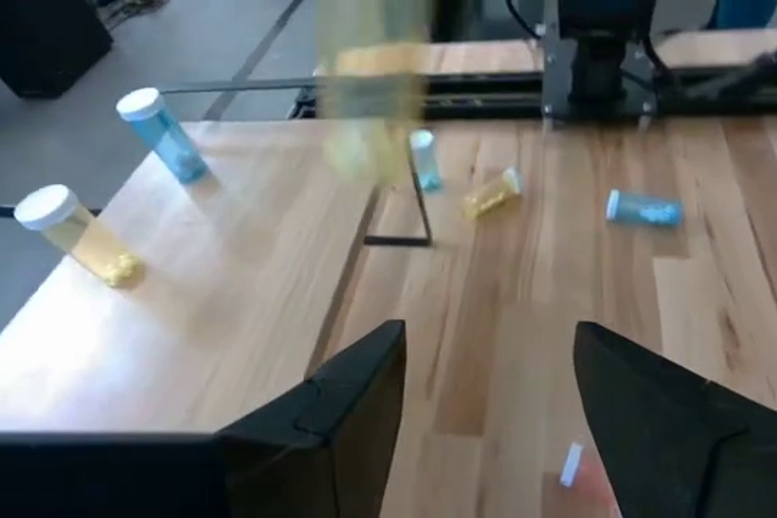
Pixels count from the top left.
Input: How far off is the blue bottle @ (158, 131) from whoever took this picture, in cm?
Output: 30 cm
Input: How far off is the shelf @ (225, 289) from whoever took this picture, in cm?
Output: 26 cm
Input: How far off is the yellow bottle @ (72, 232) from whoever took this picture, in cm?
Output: 25 cm
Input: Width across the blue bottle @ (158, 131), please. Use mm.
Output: 25 mm
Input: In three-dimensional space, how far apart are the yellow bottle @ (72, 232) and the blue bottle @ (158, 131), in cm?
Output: 9 cm
